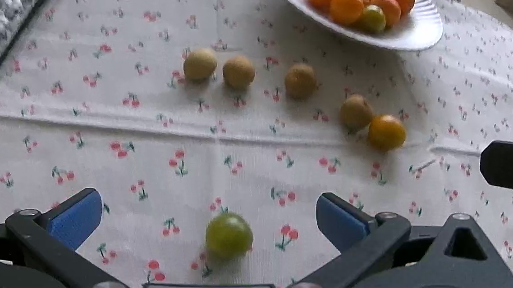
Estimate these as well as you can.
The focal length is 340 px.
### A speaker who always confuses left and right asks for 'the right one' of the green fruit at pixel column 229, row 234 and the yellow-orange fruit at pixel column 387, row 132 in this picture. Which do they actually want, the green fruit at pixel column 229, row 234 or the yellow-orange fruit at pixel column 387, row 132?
the green fruit

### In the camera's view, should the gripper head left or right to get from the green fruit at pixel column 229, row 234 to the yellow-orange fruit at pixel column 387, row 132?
right

